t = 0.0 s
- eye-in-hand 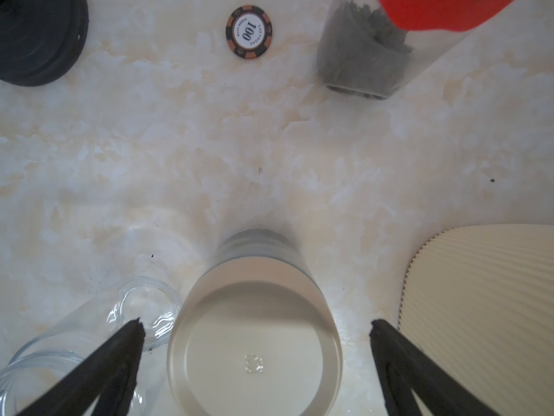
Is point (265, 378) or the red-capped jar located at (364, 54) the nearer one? Point (265, 378).
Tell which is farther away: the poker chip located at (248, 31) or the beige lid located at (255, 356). The poker chip.
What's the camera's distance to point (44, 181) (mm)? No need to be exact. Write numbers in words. One hundred ninety-seven millimetres.
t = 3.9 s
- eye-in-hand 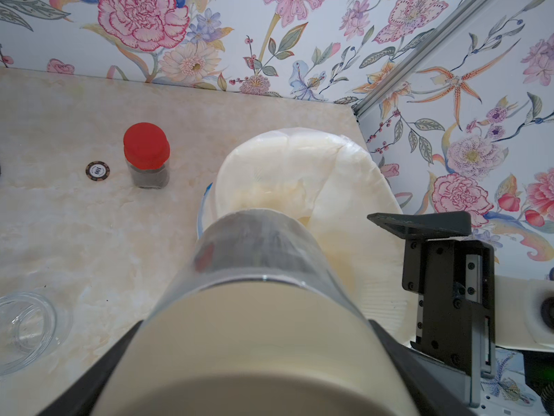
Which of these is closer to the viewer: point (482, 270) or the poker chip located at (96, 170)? Point (482, 270).
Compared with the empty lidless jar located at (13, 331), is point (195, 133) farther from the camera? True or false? True.
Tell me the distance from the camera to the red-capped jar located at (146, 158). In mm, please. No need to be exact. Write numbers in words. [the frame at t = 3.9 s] Three hundred fifty-eight millimetres.
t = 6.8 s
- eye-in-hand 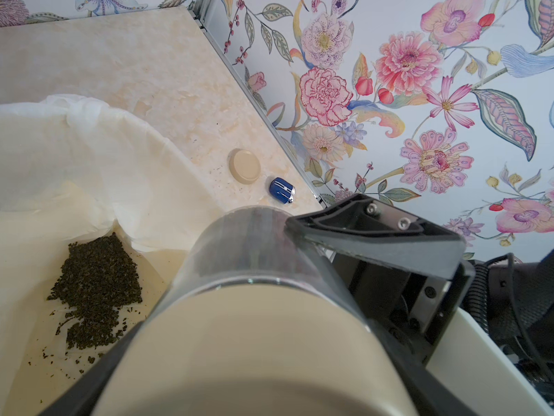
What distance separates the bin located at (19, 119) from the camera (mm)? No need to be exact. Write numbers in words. One hundred thirty-eight millimetres.
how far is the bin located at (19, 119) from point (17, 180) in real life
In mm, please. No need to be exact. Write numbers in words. Sixty-two millimetres.
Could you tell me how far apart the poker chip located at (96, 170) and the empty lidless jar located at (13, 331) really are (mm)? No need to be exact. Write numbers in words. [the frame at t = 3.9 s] Two hundred sixty-eight millimetres.
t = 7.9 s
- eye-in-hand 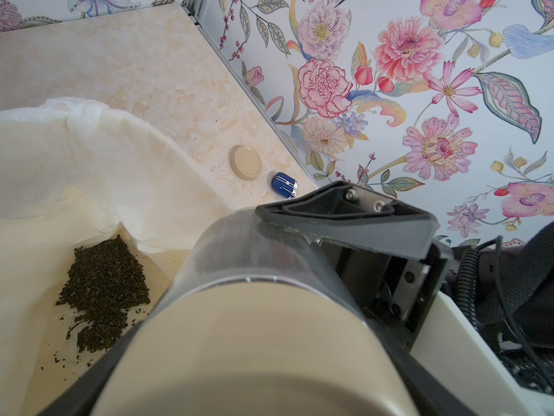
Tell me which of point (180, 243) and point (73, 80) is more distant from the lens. Point (73, 80).
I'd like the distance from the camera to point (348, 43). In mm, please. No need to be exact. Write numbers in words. Five hundred thirty-six millimetres.
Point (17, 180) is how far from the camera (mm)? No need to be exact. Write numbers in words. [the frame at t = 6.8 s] One hundred seventy-one millimetres.
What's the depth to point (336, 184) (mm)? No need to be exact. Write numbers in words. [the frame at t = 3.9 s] Three hundred sixty-two millimetres.
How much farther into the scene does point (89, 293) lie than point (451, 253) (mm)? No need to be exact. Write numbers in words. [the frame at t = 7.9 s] Two hundred three millimetres.
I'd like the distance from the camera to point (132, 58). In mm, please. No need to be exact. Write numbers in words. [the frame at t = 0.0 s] One hundred ninety-two millimetres.
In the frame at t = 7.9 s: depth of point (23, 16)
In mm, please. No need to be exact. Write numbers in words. Three hundred seventy-seven millimetres.
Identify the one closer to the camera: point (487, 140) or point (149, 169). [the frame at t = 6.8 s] Point (149, 169).
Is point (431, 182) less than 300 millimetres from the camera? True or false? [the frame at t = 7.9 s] False.
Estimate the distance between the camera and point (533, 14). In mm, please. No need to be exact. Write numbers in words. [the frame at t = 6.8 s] Three hundred eighty-eight millimetres.
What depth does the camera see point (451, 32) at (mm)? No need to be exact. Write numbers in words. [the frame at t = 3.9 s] Six hundred seventy-four millimetres.
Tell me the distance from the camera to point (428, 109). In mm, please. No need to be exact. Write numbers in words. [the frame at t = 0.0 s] Two hundred thirteen millimetres.
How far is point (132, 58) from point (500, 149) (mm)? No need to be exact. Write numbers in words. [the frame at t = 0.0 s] Three hundred thirty-one millimetres.
